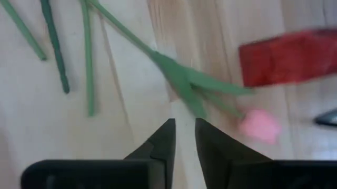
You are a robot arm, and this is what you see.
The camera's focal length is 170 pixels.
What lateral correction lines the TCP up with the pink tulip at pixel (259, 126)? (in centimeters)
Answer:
Just about 8.8 cm to the right.
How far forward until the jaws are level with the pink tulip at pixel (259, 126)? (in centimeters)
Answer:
About 6.6 cm.
